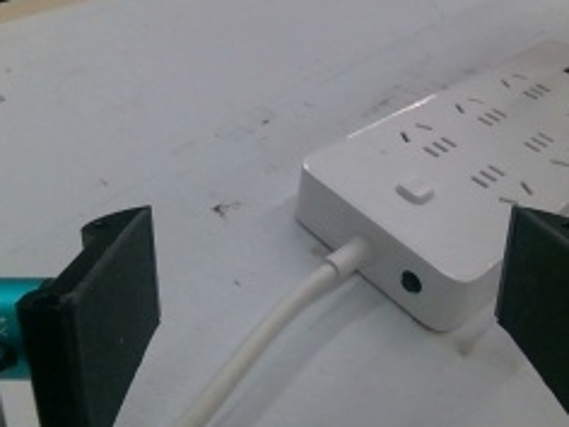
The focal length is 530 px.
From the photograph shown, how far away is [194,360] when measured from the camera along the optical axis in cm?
18.1

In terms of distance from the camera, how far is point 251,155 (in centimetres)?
27.1

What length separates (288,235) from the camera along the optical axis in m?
0.229

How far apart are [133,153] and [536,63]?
0.229 metres

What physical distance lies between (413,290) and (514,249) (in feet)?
0.280

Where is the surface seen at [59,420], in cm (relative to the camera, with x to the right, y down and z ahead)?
(-3.2, 3.0, 7.3)

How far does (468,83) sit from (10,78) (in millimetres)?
262

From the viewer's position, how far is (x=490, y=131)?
0.246 metres

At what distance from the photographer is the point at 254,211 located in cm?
23.9

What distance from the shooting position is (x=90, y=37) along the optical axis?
35.8 cm

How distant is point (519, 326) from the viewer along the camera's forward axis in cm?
10.6

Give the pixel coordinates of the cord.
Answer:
(285,305)

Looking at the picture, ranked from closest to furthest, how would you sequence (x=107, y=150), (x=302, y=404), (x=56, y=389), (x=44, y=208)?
1. (x=56, y=389)
2. (x=302, y=404)
3. (x=44, y=208)
4. (x=107, y=150)

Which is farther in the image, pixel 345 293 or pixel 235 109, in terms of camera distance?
pixel 235 109

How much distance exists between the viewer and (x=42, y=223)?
8.89 inches

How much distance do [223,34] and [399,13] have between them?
145 millimetres

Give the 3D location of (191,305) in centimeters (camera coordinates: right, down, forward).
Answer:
(-3.5, 3.5, 19.8)

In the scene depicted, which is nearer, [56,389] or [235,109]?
[56,389]
